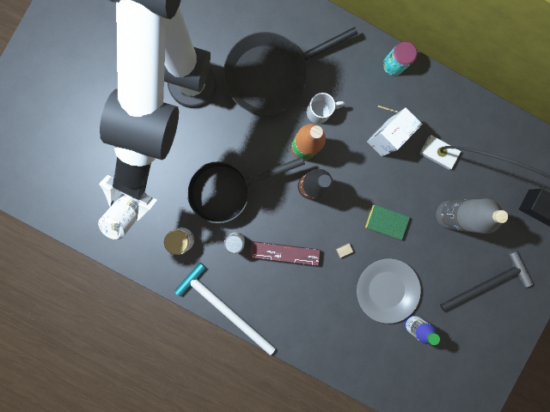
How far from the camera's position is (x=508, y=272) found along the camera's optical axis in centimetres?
147.5

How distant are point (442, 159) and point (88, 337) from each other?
1.720 meters

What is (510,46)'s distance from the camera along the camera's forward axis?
54.78 inches

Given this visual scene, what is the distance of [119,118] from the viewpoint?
0.881 metres

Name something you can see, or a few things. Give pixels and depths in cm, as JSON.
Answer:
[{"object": "bottle", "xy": [471, 215], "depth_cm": 125.2}, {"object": "hammer", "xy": [492, 282], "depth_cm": 147.0}, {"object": "jar", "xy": [179, 240], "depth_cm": 135.1}]

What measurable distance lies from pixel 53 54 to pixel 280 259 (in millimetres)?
889

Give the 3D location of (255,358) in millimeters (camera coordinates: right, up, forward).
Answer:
(-89, -701, 2288)

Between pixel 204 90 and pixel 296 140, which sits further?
pixel 204 90

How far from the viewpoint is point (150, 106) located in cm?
88.0

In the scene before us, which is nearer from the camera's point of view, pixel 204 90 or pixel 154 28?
pixel 154 28

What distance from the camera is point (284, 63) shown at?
146.9 cm

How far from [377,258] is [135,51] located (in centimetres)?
94.7

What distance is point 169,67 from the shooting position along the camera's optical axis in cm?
115.6

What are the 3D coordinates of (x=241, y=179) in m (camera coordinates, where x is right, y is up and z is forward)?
(-0.097, 0.077, 1.463)

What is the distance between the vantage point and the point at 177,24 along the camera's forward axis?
94.0 cm

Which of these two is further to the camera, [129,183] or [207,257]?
[207,257]

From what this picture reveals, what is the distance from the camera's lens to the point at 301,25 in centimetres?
147.6

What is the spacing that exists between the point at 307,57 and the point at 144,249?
73.1 centimetres
